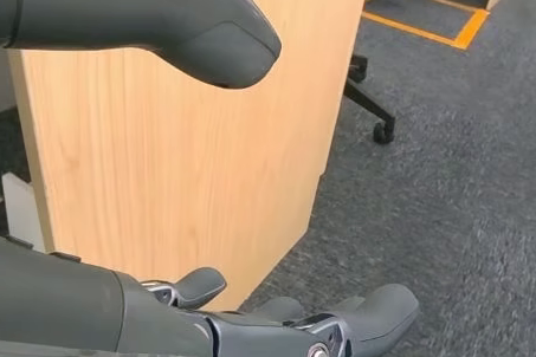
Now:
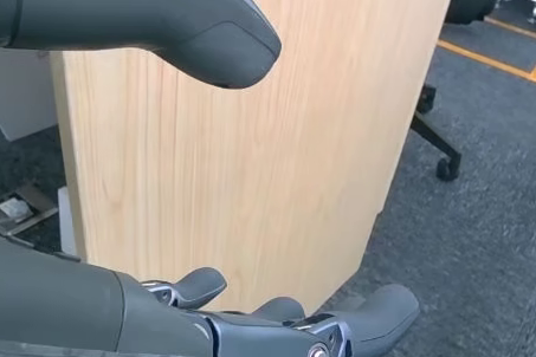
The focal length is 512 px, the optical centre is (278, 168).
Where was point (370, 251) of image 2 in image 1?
[317, 213]
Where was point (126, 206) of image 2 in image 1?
[83, 165]
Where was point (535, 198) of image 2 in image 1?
[464, 154]
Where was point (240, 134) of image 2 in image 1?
[186, 95]
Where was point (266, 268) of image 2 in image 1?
[220, 229]
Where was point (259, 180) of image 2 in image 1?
[207, 141]
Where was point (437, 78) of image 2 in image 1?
[368, 49]
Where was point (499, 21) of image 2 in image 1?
out of view
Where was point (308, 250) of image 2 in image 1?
[257, 211]
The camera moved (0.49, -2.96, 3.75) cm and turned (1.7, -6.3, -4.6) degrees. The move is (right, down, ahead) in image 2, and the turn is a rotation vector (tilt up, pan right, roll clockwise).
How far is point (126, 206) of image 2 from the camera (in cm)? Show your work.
Same point in image 1: (83, 165)
Lens distortion: small
Corrected for the turn = (83, 165) rotated by (-1.7, 6.3, 4.6) degrees = (145, 167)
Parallax in y = 167 − 206 = -39 px
Pixels from centre = 167 − 168 = -1 px
Depth = (focal length × move down − pixels from centre × move ahead) / parallax = (512 × (-2.96) − (-1) × 3.75) / (-39) = (-1515.52 − (-3.75)) / (-39) = -1511.77 / (-39) = 38.8 cm
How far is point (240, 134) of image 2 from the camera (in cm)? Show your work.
Same point in image 1: (186, 95)
Lens distortion: small
Corrected for the turn = (186, 95) rotated by (-1.7, 6.3, 4.6) degrees = (249, 106)
Parallax in y = 106 − 134 = -28 px
Pixels from centre = 106 − 168 = -62 px
Depth = (focal length × move down − pixels from centre × move ahead) / parallax = (512 × (-2.96) − (-62) × 3.75) / (-28) = (-1515.52 − (-232.5)) / (-28) = -1283.02 / (-28) = 45.8 cm
